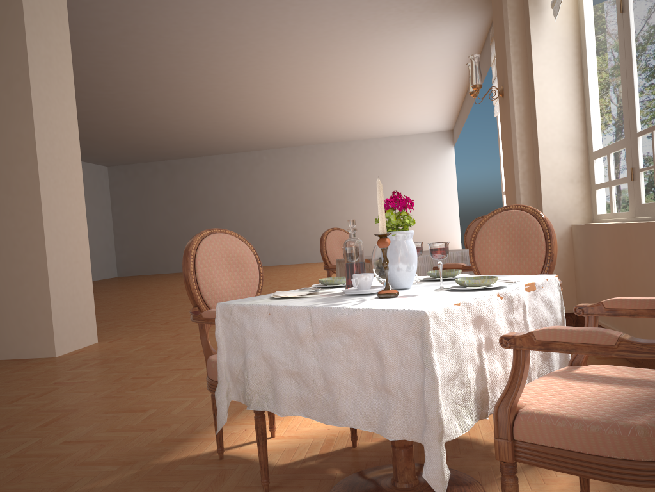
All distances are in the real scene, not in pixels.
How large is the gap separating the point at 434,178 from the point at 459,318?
1784 centimetres

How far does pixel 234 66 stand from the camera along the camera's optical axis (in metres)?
10.1

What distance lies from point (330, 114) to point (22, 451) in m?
13.0

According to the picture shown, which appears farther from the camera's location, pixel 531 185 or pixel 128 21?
pixel 128 21

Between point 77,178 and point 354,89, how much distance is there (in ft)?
26.4

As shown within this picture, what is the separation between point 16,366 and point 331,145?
1548 cm

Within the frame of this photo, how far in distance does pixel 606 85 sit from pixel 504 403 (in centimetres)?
320

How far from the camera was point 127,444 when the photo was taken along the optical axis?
8.36 ft

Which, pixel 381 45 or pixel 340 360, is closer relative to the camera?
pixel 340 360

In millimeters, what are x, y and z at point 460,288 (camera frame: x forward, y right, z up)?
(1551, 363, -97)

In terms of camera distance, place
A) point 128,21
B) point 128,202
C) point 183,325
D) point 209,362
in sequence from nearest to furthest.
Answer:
point 209,362 → point 183,325 → point 128,21 → point 128,202

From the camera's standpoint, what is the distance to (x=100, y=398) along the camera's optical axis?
3406 millimetres

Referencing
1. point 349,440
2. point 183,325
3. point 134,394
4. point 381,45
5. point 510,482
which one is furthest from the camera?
point 381,45

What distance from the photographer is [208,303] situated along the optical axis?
7.53 ft

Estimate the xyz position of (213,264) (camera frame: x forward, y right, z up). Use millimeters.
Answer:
(2334, -467, -49)

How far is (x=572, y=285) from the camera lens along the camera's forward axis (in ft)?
14.1

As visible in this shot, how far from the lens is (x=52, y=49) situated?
5.21 metres

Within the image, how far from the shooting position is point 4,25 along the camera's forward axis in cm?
488

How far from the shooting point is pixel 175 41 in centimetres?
864

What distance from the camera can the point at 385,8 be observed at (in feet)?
26.3

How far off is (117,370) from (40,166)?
6.60 feet

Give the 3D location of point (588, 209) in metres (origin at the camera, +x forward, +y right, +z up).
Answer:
(4.25, 1.96, 0.33)

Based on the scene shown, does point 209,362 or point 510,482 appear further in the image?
point 209,362
